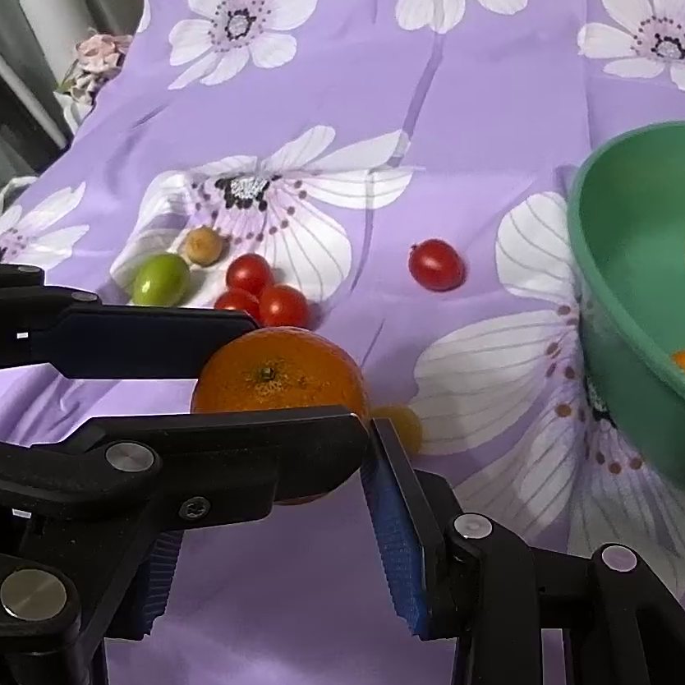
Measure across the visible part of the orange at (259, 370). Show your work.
Real size ~ 3.5 cm
Edge pixels: (203, 369), (361, 374)
Apparent size = sqrt((361 - 203)**2 + (374 - 369)**2) = 158 px
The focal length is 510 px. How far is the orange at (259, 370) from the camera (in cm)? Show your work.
Depth = focal length * real size / apparent size = 510 * 3.5 / 158 = 11.3 cm
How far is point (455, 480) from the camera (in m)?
0.186
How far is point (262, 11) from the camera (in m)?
0.641
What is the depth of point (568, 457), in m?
0.147
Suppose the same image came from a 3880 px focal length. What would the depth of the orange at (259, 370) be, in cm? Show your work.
Depth = focal length * real size / apparent size = 3880 * 3.5 / 158 = 85.9 cm
